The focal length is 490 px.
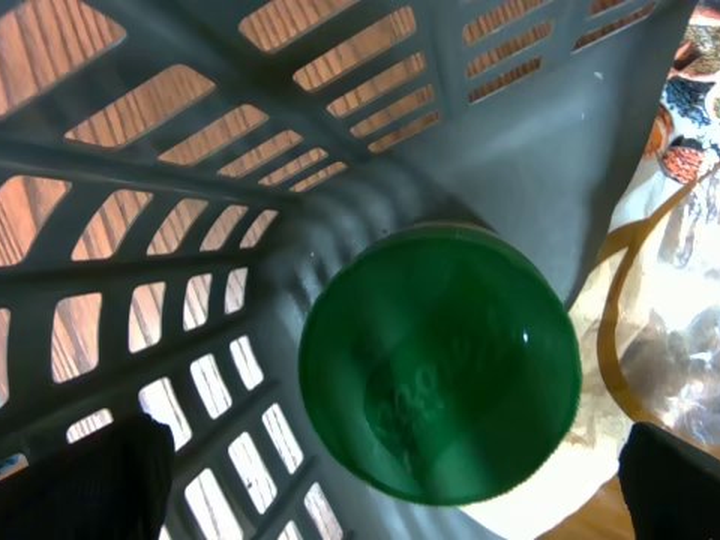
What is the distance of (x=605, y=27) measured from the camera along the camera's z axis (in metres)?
0.146

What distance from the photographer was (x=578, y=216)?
18.1 cm

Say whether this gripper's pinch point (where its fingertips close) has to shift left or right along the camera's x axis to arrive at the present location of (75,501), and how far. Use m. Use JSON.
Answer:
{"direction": "left", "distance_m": 0.047}

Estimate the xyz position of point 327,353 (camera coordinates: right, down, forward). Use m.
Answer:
(-0.007, 0.020, 0.117)

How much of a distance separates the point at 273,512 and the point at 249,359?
2.15 inches

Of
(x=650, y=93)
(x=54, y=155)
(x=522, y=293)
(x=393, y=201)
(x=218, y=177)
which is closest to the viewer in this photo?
(x=54, y=155)

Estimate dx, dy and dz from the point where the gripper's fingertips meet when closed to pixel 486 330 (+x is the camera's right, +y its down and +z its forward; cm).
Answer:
(2.3, -2.0, 1.4)

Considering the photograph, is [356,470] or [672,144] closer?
[356,470]

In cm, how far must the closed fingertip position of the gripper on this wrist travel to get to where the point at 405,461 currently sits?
2.5

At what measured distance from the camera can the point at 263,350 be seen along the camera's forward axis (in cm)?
19.6

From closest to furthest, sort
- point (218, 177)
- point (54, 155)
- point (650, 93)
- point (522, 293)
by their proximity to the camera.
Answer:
point (54, 155), point (522, 293), point (218, 177), point (650, 93)

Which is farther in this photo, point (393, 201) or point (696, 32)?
point (393, 201)

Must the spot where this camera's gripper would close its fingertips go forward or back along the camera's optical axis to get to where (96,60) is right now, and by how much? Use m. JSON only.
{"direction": "back", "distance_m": 0.027}

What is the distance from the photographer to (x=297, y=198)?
18.4cm

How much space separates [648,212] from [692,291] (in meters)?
0.030

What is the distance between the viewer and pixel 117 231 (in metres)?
0.117

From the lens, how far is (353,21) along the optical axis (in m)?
0.086

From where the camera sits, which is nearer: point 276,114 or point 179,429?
point 276,114

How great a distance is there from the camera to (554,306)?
0.107 metres

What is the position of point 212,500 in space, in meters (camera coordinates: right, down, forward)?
(-0.043, 0.068, 0.146)

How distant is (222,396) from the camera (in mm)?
168

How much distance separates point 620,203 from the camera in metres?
0.159

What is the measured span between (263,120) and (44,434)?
84 millimetres

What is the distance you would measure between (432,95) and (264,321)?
0.361ft

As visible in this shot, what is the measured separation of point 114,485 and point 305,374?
0.046m

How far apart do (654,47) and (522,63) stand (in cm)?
4.7

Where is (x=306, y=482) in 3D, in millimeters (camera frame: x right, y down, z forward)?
(-20, 82, 189)
